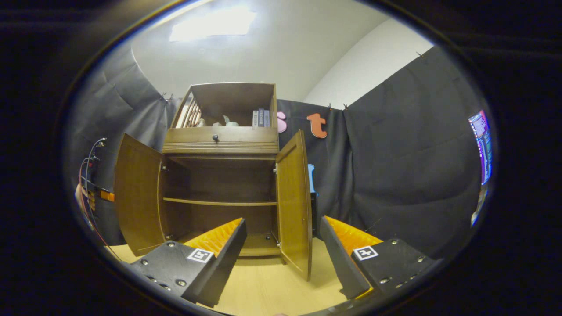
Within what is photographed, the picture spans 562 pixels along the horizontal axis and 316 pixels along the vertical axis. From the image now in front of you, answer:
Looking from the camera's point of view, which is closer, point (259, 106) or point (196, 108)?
point (196, 108)

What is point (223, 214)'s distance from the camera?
2.643ft

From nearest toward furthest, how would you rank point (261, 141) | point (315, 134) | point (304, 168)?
point (304, 168) < point (261, 141) < point (315, 134)

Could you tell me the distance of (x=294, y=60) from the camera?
5.557 ft

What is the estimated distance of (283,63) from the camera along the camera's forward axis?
1770mm

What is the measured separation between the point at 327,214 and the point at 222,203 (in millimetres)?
795

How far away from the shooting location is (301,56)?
160.7cm

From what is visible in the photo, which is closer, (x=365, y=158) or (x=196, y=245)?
(x=196, y=245)

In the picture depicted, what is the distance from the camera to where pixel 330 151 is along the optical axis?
1.165 meters

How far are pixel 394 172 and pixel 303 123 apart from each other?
0.890 metres

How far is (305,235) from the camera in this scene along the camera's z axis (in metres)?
0.313

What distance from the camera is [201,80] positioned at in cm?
183.2

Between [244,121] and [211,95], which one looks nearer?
[211,95]

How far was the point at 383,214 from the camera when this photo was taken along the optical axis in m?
0.734

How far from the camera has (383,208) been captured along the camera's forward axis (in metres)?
0.753

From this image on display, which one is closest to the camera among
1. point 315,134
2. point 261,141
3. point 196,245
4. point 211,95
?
point 196,245

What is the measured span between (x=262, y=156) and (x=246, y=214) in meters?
0.512

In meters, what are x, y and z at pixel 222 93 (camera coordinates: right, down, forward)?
(-0.432, -0.558, 0.845)

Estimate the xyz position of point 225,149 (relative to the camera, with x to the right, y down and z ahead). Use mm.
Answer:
(-246, -62, 575)

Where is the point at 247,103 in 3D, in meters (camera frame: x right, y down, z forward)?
(-0.269, -0.510, 0.988)

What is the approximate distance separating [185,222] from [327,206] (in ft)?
3.282

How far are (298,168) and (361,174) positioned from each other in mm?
883

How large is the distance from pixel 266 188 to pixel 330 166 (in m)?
0.569
